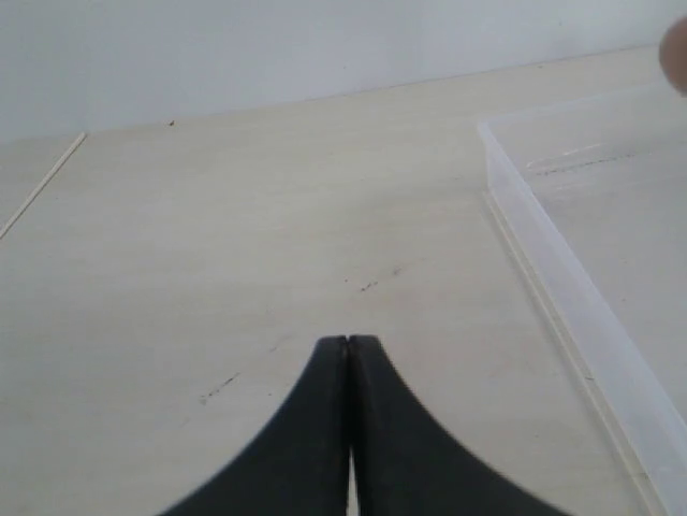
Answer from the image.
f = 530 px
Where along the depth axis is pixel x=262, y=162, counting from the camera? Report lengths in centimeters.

54.7 cm.

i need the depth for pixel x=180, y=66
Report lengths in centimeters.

63.5 cm.

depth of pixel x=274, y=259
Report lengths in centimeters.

41.5 cm.

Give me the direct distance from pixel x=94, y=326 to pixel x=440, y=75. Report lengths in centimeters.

47.5 cm.

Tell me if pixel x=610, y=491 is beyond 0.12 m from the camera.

Yes.

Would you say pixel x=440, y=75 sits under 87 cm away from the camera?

Yes.

